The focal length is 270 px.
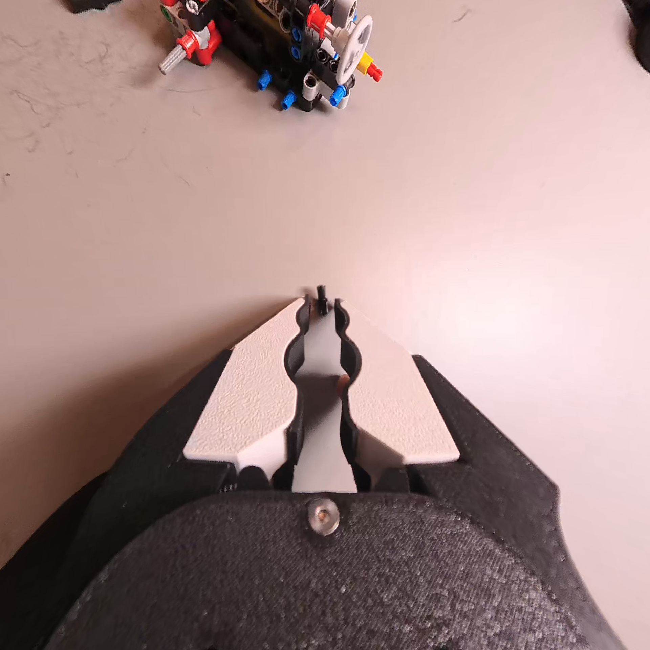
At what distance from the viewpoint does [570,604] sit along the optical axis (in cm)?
4.3

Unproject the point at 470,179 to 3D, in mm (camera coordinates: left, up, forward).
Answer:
(-92, 92, 173)

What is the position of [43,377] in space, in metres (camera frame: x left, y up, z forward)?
(0.140, -0.026, 0.135)

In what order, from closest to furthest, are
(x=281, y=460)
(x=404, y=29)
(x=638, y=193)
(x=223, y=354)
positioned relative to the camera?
(x=281, y=460) < (x=223, y=354) < (x=404, y=29) < (x=638, y=193)

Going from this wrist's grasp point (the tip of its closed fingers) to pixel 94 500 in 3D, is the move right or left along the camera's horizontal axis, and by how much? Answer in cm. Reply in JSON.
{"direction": "left", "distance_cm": 4.7}

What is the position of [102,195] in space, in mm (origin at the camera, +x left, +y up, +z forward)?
(115, 67, 141)

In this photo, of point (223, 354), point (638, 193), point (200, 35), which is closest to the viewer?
point (223, 354)

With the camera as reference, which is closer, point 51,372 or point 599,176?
point 51,372

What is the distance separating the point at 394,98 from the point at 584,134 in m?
0.137

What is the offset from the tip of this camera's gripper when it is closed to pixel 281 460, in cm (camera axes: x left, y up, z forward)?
(1.2, -5.0, -8.0)

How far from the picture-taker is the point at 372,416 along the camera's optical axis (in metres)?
0.072

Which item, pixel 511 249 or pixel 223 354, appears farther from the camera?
pixel 511 249

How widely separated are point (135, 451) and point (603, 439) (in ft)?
0.863

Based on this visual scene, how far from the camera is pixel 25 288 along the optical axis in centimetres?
13.5

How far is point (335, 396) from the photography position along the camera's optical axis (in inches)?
6.18

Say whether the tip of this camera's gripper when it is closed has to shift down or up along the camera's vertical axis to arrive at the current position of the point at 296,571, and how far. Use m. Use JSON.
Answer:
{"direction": "down", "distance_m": 0.053}

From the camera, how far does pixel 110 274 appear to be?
5.56 inches

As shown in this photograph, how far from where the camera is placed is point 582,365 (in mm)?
181

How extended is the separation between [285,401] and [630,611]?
290 millimetres

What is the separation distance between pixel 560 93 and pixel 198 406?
28.5 centimetres

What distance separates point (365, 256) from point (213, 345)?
0.328 feet

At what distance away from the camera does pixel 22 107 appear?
0.448 ft

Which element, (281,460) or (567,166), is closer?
(281,460)

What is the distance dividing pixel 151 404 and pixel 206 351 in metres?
0.039

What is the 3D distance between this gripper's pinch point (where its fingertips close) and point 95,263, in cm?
12.0

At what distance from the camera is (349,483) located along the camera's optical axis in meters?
0.156

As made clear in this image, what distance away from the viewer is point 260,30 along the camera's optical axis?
0.454 ft
